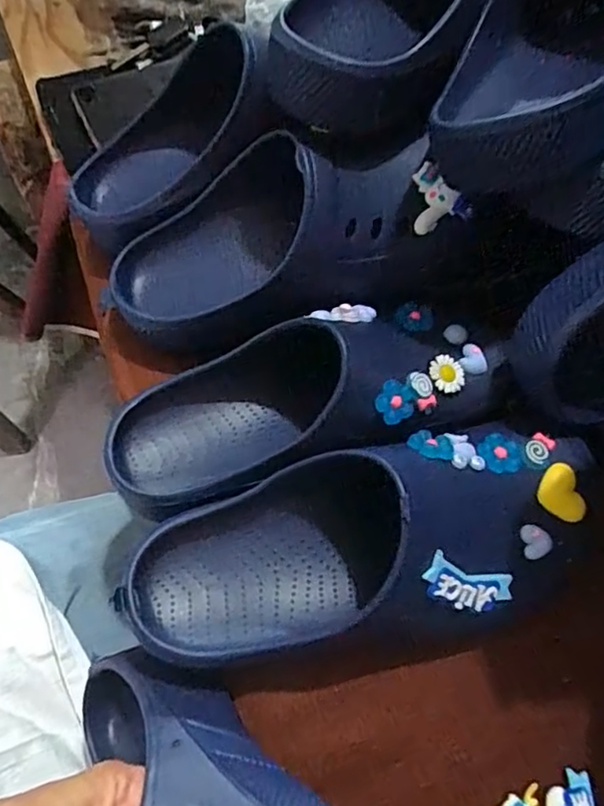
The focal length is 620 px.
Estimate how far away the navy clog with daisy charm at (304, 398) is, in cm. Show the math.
Edges: (106, 465), (500, 344)
Physical span: about 24.4 cm
Span in the image = sqrt((500 - 106)^2 + (465 - 344)^2) = 412 px
Distance from the camera = focal length * physical span / span in the image = 620 * 24.4 / 412 = 36.7 cm
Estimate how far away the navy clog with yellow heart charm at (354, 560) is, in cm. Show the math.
Edges: (114, 593), (588, 532)
Physical span: about 25.3 cm
Span in the image = sqrt((588 - 114)^2 + (593 - 532)^2) = 478 px
Distance from the camera = focal length * physical span / span in the image = 620 * 25.3 / 478 = 32.8 cm
